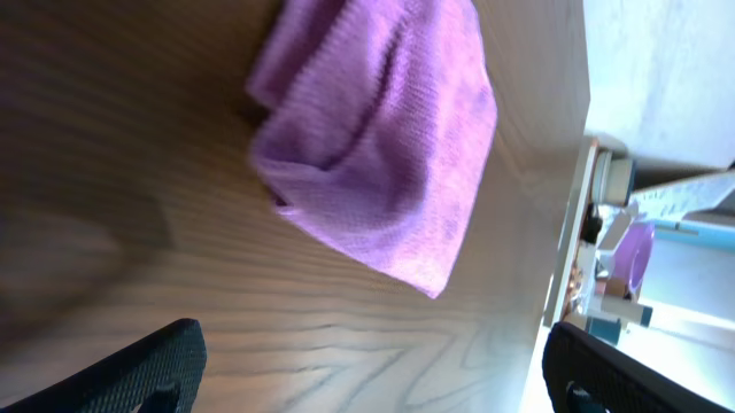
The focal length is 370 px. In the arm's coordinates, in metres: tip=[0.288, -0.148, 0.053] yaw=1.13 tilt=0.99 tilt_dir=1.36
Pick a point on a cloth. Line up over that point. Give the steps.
Cloth: pixel (369, 80)
Going straight down, the gripper lands at: (209, 273)
Error right in the image ≈ 0.039 m
Error up in the image ≈ 0.066 m
Image right, in the arm's axes = (cos(yaw), sin(yaw)) = (cos(1.13), sin(1.13)) = (0.427, 0.904)
Image up, in the arm's axes = (-sin(yaw), cos(yaw)) = (-0.904, 0.427)
Move = error right * image right + error up * image up = 0.039 * (0.427, 0.904) + 0.066 * (-0.904, 0.427) = (-0.043, 0.063) m
Target = tip + move = (0.288, -0.148) + (-0.043, 0.063) = (0.245, -0.085) m
Distance to move = sqrt((-0.043)^2 + 0.063^2) = 0.076 m
Lined up before moving (within 0.02 m)? 0.076 >= 0.02, so no
